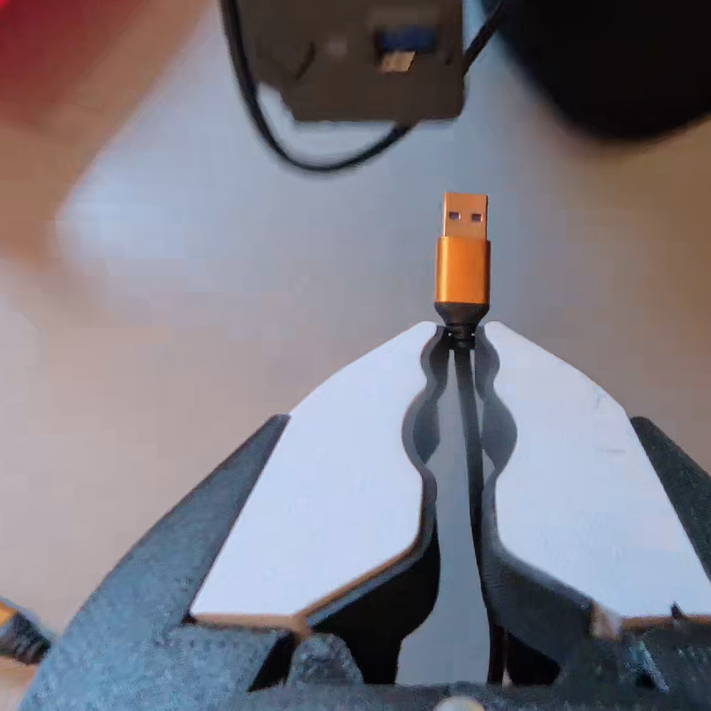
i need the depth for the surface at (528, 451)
0.083 metres.
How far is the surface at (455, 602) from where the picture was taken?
0.166 metres from the camera.
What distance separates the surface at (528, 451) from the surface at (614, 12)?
Approximately 0.268 metres.
